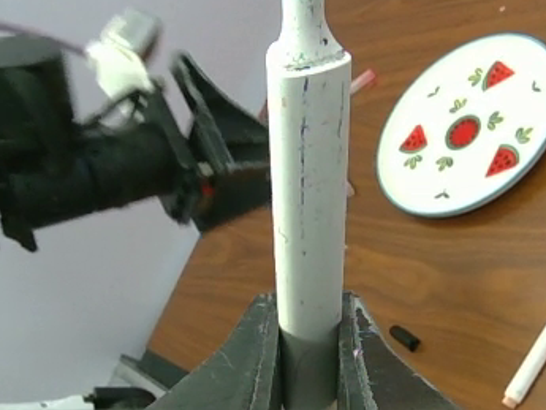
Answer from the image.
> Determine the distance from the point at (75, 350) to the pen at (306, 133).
approximately 840 mm
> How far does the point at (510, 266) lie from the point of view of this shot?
approximately 501 mm
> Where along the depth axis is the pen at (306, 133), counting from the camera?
approximately 96 mm
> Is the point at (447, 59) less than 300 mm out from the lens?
no
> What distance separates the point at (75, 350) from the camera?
approximately 861 mm
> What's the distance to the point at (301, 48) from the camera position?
approximately 89 mm
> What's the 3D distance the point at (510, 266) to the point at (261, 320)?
approximately 429 mm
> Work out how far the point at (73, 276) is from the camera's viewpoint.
approximately 855 mm
